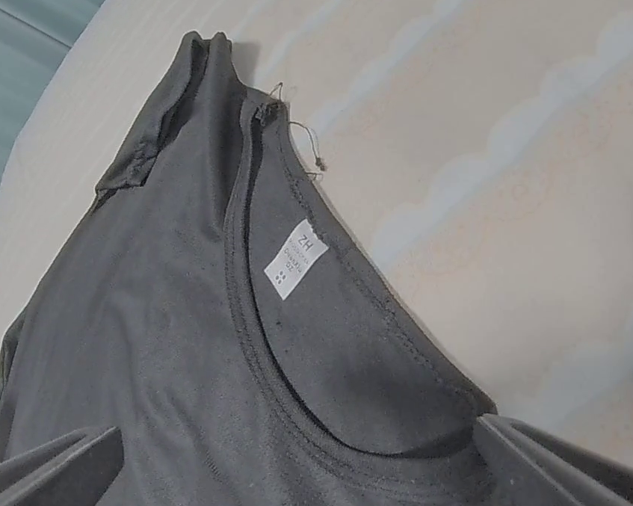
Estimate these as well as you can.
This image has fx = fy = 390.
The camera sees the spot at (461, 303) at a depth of 12 centimetres.
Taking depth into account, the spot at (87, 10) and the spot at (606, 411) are 173 centimetres apart.
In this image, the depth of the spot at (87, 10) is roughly 117 centimetres.
